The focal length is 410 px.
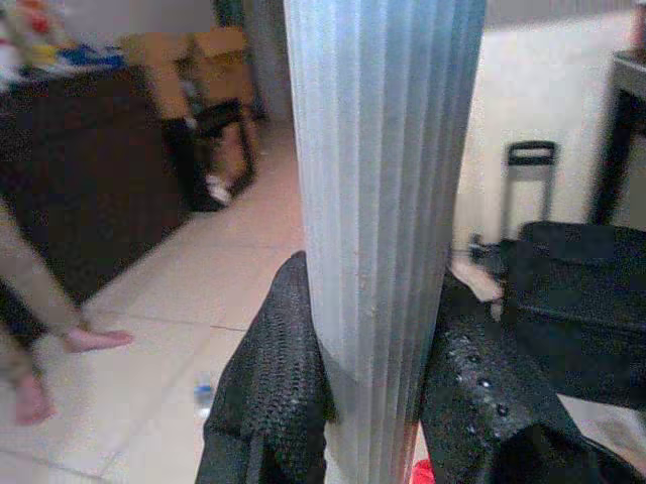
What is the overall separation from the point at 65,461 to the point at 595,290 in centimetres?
131.1

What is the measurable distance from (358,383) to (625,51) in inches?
51.46

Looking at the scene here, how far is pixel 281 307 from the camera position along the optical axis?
0.075 meters

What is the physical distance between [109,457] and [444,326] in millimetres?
1165

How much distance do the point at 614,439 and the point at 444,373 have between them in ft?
3.547

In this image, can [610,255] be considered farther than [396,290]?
Yes

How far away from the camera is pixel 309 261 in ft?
0.214

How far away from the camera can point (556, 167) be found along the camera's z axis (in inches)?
49.04

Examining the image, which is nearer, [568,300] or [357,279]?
[357,279]

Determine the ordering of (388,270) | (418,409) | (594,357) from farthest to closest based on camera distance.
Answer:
(594,357), (418,409), (388,270)

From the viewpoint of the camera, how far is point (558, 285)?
0.943 m

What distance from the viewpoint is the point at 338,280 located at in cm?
6.1

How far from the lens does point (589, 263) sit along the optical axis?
38.89 inches

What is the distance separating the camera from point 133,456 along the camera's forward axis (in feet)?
3.171

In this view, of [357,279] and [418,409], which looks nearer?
[357,279]

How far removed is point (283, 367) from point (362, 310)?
0.017 m

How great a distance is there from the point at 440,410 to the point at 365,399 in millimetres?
15

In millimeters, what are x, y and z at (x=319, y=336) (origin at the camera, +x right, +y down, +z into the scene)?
(-1, 17, 70)

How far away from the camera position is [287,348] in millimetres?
69

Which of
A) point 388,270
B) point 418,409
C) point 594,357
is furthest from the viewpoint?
point 594,357

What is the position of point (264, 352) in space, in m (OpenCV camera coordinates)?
(-0.010, 0.019, 0.069)

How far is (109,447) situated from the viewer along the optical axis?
3.269 ft

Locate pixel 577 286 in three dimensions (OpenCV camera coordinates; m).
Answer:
(0.583, 0.110, 0.933)
